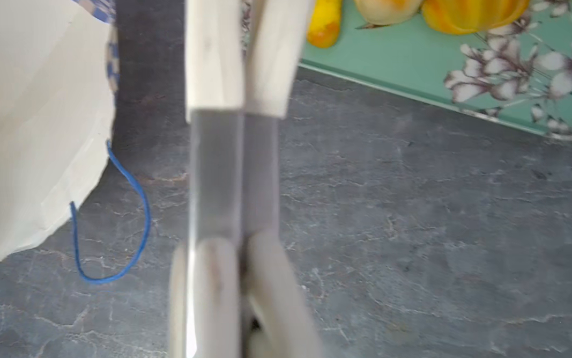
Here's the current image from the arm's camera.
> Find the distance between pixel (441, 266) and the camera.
36.9 cm
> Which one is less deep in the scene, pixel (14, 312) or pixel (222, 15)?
pixel (222, 15)
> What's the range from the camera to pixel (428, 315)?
36.3 cm
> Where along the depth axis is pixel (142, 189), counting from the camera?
42.2 cm
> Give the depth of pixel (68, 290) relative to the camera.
41.1 cm
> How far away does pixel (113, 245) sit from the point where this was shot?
41.4 cm
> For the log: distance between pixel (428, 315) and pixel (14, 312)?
47.2 cm
